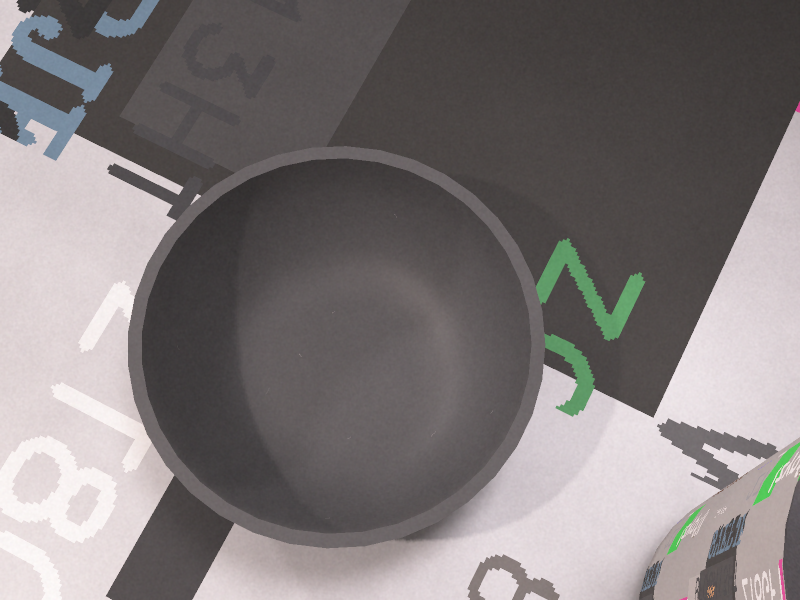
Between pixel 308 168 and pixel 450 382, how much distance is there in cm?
6.0

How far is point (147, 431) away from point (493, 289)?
84 mm

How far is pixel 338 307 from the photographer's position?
12.50 inches

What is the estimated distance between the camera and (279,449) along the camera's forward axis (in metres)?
0.307

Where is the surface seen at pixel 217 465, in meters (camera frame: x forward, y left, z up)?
(0.294, 0.040, -0.037)

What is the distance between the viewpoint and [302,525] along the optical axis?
0.285 metres

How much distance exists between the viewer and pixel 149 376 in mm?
288

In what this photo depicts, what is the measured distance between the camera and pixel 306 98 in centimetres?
33.8

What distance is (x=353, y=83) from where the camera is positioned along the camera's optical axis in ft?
1.115

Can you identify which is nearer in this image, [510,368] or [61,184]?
[510,368]

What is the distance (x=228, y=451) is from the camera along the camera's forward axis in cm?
30.0

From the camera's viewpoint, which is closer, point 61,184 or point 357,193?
point 357,193

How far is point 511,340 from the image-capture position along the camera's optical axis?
0.299 metres

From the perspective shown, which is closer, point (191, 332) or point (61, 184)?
point (191, 332)

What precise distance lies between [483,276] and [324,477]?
0.193 ft

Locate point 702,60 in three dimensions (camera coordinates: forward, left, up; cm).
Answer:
(34.3, -7.8, 6.2)

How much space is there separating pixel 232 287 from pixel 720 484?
0.123m
